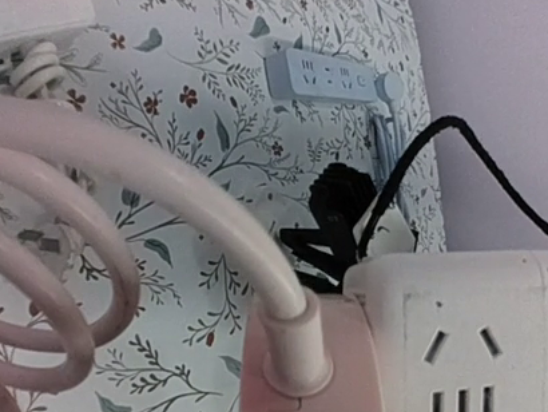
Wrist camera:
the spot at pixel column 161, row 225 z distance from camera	29.4 centimetres
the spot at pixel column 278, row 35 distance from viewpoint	42.0 centimetres
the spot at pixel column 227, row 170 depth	35.0 centimetres
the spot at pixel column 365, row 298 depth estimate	9.6 centimetres
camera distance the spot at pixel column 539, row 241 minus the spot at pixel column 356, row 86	21.1 centimetres
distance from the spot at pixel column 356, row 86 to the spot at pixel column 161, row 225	28.1 centimetres
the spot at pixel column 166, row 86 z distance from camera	30.9 centimetres
